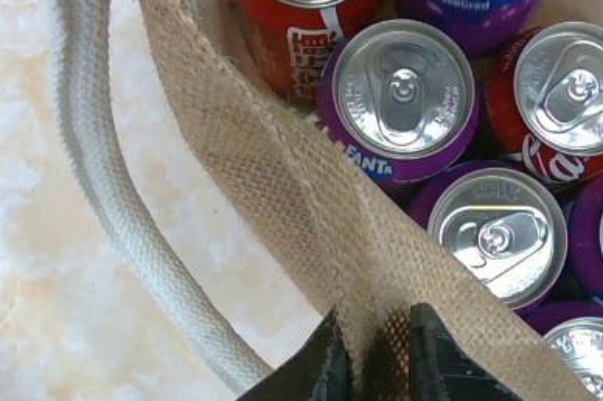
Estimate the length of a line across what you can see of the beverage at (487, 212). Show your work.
Actual size ≈ 5.8 cm
Edge pixels: (444, 172), (557, 276)
Size in the image = √((557 − 444)² + (276 − 172)²) = 154 px
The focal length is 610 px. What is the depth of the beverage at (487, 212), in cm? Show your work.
Distance from the camera = focal length × actual size ÷ size in the image = 610 × 5.8 ÷ 154 = 23.0 cm
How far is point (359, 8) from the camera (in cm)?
23.5
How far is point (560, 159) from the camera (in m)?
0.24
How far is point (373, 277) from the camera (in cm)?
14.0
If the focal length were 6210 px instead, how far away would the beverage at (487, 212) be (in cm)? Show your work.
Distance from the camera = focal length × actual size ÷ size in the image = 6210 × 5.8 ÷ 154 = 233.9 cm
